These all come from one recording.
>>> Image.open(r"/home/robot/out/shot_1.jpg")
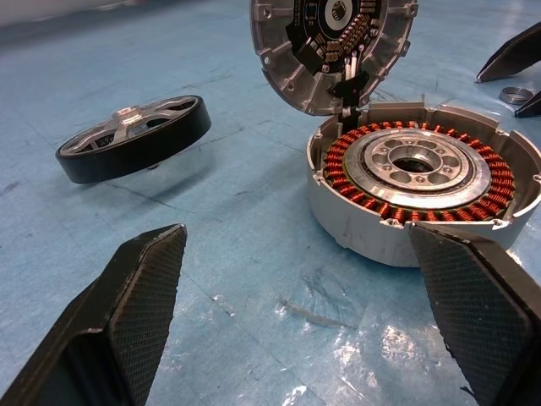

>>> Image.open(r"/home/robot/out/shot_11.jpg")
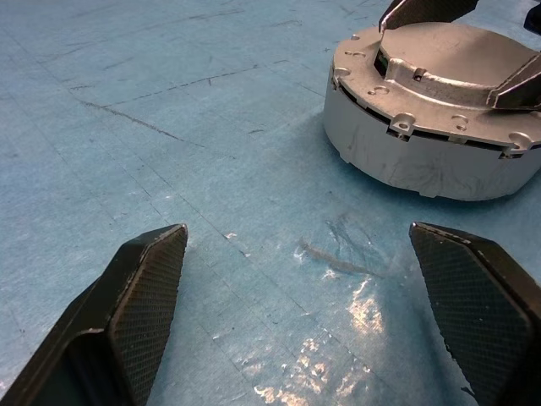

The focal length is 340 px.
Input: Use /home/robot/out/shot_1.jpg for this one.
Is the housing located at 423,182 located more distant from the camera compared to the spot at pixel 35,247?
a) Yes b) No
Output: b
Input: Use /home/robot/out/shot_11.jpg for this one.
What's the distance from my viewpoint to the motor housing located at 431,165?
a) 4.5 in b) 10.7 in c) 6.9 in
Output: a
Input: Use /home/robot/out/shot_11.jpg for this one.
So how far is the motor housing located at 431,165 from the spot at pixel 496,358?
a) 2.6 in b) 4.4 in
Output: a
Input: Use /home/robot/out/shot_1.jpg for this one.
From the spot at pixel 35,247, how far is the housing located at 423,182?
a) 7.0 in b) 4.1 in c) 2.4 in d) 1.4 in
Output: a
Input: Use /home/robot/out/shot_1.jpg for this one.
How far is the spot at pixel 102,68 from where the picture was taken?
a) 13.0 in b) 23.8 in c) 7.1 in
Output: a
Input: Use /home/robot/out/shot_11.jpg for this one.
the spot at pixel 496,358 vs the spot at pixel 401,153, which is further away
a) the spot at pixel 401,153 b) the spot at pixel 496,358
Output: a
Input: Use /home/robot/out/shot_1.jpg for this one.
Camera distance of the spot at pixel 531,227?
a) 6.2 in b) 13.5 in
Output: a
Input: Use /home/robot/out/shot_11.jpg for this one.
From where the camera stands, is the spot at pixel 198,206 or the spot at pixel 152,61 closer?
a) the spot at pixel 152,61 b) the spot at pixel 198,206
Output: b
